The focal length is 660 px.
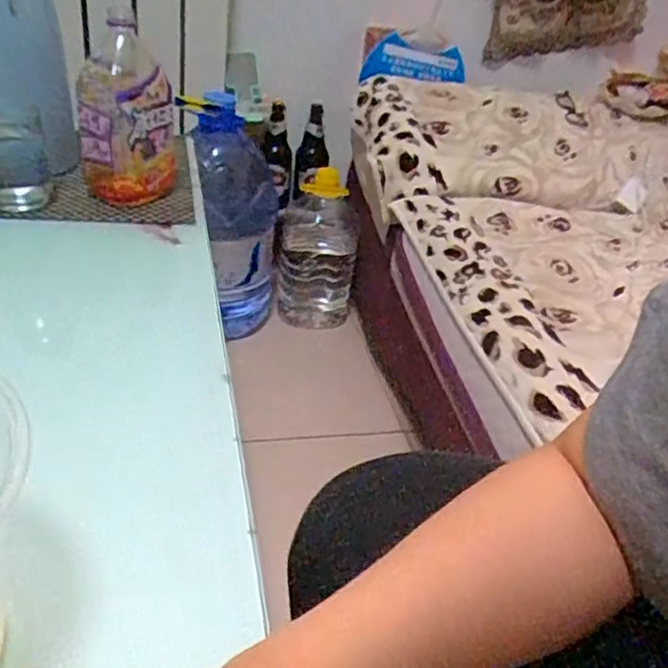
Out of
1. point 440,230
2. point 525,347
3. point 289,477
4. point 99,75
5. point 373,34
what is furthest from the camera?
point 373,34

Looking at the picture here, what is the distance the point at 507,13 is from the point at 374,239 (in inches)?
22.68

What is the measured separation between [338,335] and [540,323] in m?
0.743

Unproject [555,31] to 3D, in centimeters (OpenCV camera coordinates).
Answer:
(47.4, -64.9, 140.6)

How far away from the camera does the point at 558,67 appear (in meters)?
1.414

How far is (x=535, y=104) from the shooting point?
1271mm

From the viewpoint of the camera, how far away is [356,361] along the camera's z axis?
1558 mm

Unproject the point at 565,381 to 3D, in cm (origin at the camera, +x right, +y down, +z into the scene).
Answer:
(25.4, 5.2, 71.8)

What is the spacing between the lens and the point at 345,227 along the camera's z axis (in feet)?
4.412

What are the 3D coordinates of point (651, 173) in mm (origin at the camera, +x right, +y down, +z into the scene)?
(596, -301, 1234)

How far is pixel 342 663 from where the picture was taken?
236mm

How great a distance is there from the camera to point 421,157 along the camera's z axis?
1112 mm

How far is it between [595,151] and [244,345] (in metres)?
0.797

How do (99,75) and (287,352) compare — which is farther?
(287,352)

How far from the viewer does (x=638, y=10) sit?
1.418 metres

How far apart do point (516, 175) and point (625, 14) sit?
583mm

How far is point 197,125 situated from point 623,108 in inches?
33.55

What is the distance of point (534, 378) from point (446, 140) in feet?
1.908

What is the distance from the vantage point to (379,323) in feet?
4.196

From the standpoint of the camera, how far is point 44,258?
2.436ft

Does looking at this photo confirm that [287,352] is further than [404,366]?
Yes

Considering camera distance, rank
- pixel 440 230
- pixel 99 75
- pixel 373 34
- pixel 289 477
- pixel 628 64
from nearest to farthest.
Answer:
pixel 99 75 < pixel 440 230 < pixel 289 477 < pixel 373 34 < pixel 628 64
